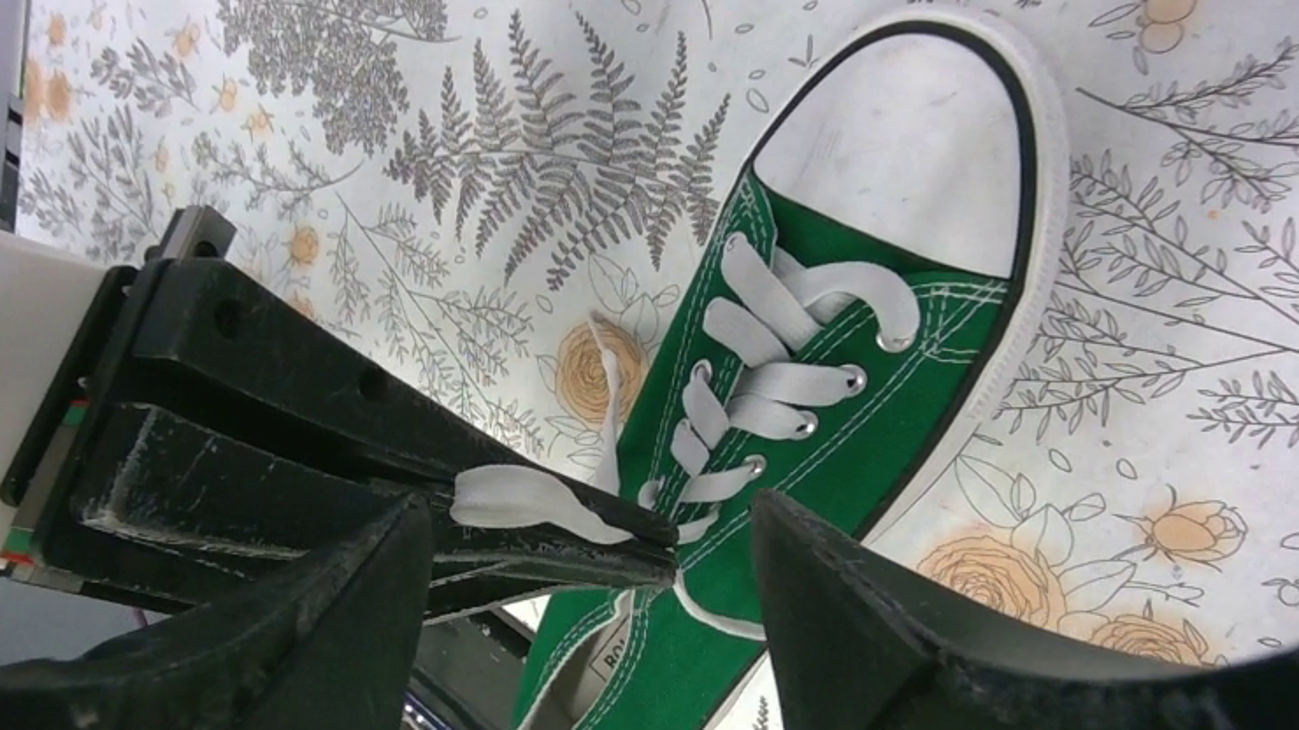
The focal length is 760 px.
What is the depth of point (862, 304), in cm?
19.2
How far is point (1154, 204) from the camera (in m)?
0.193
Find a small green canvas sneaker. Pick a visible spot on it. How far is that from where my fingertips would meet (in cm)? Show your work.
Where the fingertips would meet: at (589, 505), depth ≈ 14.9 cm
Small green canvas sneaker: at (857, 320), depth ≈ 19.3 cm
Ahead = object depth - fingertip depth = 19.3 - 14.9 = 4.4 cm
Right of the fingertips ≈ 6.8 cm
Down from the fingertips ≈ -4.2 cm
Straight-line distance = √(ahead² + right² + down²) = √(4.4² + 6.8² + (-4.2)²) = 9.1 cm
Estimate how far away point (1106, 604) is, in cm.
20.9
